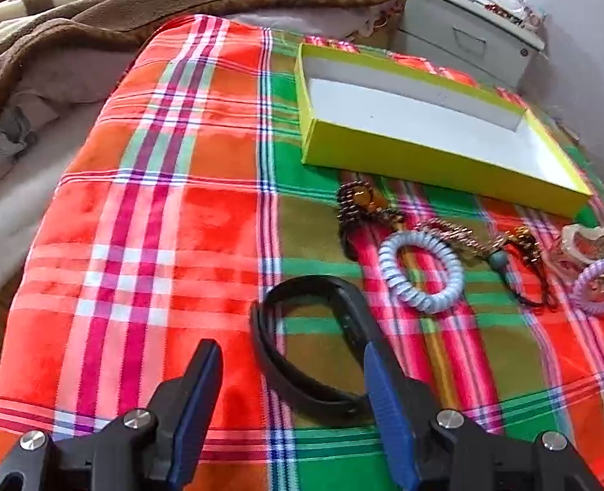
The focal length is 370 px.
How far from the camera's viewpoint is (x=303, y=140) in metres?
0.24

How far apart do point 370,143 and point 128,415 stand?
8.03 inches

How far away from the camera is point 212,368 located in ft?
0.35

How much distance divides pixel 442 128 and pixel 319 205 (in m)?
0.19

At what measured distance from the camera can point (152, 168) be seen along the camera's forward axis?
7.94 inches

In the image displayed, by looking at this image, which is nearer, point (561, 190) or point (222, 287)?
point (222, 287)

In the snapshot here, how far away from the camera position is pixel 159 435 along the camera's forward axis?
0.07 metres

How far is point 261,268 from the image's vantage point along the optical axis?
0.18 m

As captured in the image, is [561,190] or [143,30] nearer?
[561,190]

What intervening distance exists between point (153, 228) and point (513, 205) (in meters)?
0.27

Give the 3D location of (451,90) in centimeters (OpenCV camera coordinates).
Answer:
(16.2, -16.7, 34.7)

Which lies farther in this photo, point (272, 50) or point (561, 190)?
point (272, 50)

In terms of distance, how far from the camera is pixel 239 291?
166 millimetres

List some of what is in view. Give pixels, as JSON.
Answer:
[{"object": "black band", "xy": [315, 350]}]

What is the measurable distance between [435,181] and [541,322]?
12.4 centimetres

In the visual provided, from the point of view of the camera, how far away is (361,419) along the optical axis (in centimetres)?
14.0

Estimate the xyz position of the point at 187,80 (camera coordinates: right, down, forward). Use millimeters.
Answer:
(-95, -138, 274)

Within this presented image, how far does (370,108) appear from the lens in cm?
30.6
